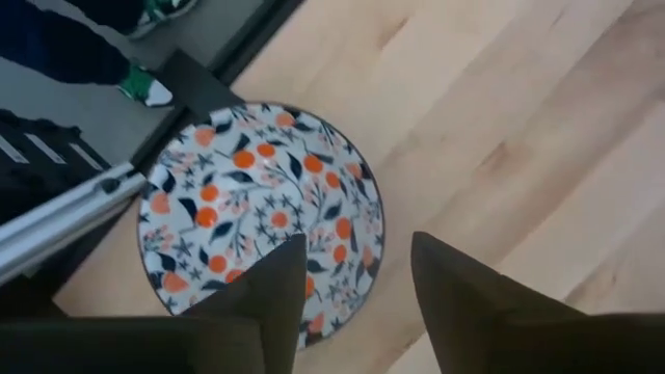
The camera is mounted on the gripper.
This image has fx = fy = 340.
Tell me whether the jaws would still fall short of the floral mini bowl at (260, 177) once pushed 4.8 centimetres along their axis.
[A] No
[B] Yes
B
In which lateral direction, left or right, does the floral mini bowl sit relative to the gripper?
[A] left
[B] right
A
